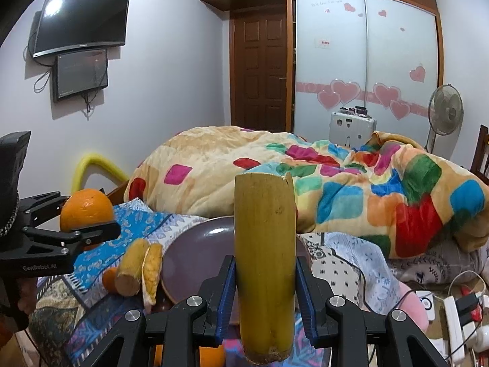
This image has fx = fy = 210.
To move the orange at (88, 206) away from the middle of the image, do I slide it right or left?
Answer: left
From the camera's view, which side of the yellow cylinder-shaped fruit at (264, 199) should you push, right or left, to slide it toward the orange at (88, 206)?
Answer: right
